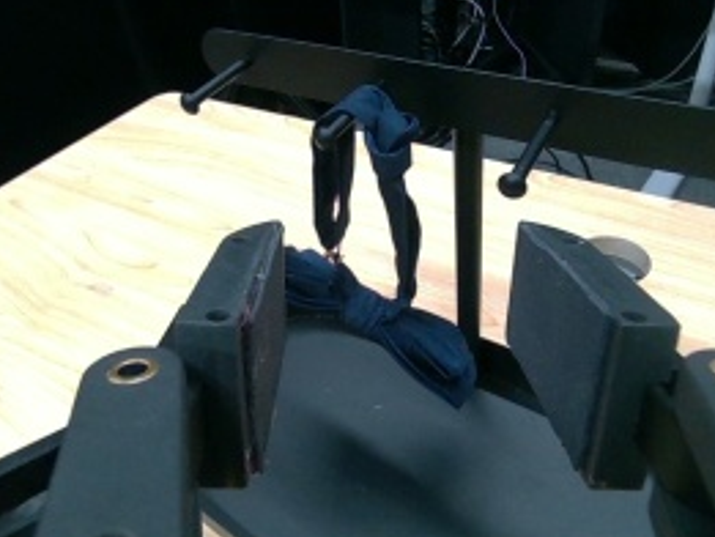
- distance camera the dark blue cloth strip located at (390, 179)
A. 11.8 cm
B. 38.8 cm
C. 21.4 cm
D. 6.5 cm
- C
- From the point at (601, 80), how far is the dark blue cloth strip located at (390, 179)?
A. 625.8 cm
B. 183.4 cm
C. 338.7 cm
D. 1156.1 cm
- B
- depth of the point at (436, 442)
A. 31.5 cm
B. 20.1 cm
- A
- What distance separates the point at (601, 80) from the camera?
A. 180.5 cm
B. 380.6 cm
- A
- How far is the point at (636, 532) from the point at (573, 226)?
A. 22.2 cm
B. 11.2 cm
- A
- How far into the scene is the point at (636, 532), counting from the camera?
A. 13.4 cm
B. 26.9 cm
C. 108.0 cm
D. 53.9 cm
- B
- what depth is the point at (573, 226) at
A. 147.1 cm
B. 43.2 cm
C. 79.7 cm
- B
